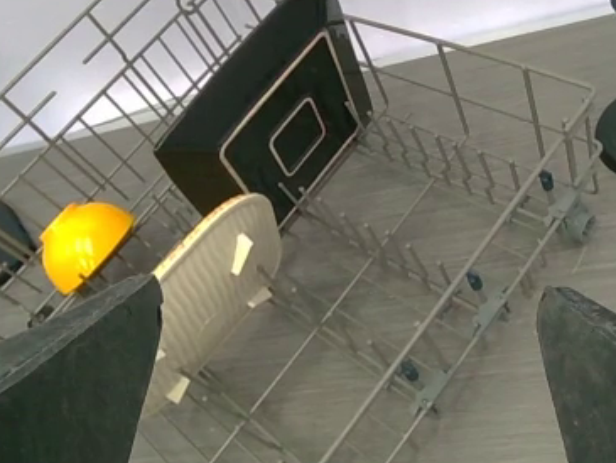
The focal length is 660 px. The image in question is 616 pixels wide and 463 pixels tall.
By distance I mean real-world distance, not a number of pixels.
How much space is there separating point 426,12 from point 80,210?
0.47m

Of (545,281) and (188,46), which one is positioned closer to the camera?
(545,281)

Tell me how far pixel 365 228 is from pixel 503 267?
6.02 inches

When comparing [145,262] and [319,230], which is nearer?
[319,230]

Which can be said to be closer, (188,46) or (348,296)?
(348,296)

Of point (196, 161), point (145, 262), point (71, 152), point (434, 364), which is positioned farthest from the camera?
point (71, 152)

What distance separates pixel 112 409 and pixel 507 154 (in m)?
0.60

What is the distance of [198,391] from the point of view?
0.66m

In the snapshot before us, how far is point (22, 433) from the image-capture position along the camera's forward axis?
3.65 inches

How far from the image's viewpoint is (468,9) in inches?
30.97

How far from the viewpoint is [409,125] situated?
0.69m

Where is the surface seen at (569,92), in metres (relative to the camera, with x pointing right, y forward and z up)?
(0.279, 0.681, 0.148)

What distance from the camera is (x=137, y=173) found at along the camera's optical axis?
2.861 ft

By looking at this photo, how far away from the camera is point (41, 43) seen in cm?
91.5

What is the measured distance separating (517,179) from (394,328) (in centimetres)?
19.4

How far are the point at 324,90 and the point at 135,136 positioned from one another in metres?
0.44

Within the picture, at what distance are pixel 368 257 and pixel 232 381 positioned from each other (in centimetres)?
18.0

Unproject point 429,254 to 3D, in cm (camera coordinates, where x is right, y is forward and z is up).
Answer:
(11.9, 63.8, -2.2)

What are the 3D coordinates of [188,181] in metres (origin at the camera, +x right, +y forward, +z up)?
(-0.094, 0.529, 0.039)

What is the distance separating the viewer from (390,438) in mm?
554

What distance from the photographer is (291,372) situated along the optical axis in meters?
0.63

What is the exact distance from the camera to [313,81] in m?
0.57

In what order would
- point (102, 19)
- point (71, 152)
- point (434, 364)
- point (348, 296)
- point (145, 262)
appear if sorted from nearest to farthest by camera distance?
point (434, 364) < point (348, 296) < point (145, 262) < point (102, 19) < point (71, 152)
